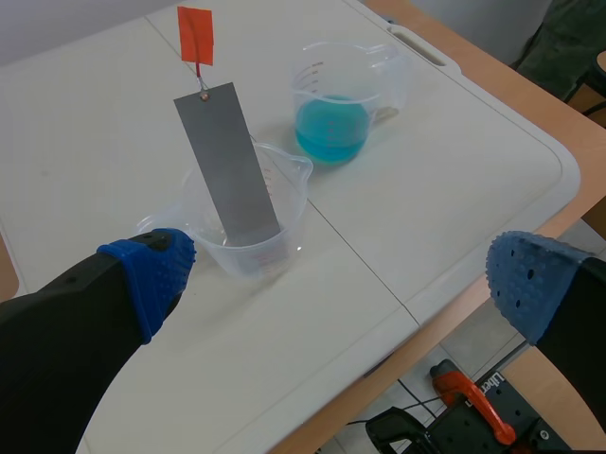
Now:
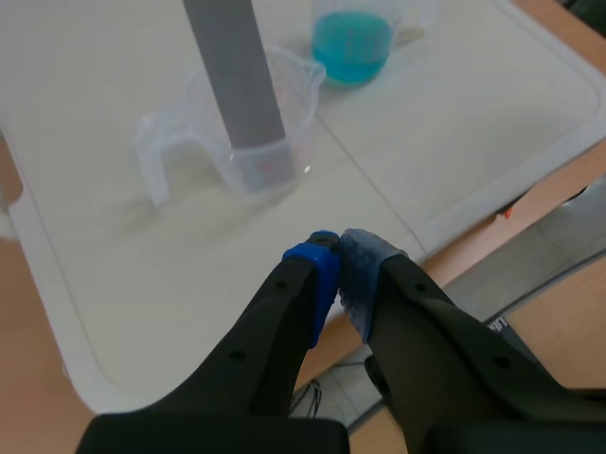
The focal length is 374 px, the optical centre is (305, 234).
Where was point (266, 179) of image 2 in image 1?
[260, 264]
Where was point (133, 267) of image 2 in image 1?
[132, 361]
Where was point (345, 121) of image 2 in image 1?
[331, 200]
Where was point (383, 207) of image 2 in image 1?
[374, 283]
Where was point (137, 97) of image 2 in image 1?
[131, 186]
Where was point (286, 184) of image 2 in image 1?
[279, 266]
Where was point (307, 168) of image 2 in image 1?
[299, 248]
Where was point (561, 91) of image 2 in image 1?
[527, 160]
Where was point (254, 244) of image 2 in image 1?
[251, 329]
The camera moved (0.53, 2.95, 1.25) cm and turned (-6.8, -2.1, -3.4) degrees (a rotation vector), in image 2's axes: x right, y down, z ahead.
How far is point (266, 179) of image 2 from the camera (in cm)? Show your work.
In image 1: (260, 264)
Lens distortion: small
Without the rotation = (260, 264) rotated by (6.8, 2.1, 3.4) degrees = (274, 217)
Disparity in y = 217 − 179 = 38 px
Pixels from centre = 217 − 234 = -17 px
Depth = (focal length × move down − pixels from centre × move ahead) ÷ disparity = (374 × 2.95 − (-17) × 1.25) ÷ 38 = (1103.3 − (-21.25)) ÷ 38 = 1124.55 ÷ 38 = 29.6 cm
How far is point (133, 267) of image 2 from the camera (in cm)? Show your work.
In image 1: (132, 361)
Lens distortion: small
Without the rotation = (132, 361) rotated by (6.8, 2.1, 3.4) degrees = (148, 302)
Disparity in y = 302 − 267 = 35 px
Pixels from centre = 302 − 234 = 68 px
Depth = (focal length × move down − pixels from centre × move ahead) ÷ disparity = (374 × 2.95 − 68 × 1.25) ÷ 35 = (1103.3 − 85) ÷ 35 = 1018.3 ÷ 35 = 29.1 cm
